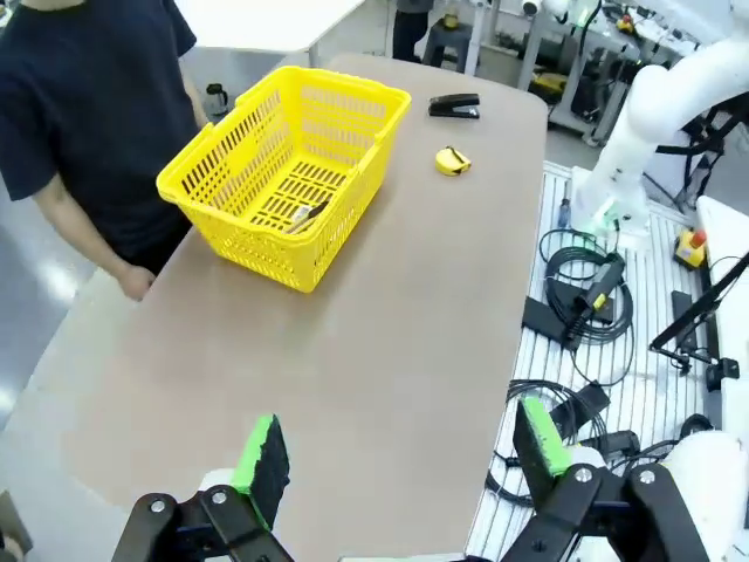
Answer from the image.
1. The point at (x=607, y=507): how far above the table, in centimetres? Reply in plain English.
The point at (x=607, y=507) is 47.1 cm above the table.
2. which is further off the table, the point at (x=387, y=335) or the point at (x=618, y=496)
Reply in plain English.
The one that's higher is the point at (x=618, y=496).
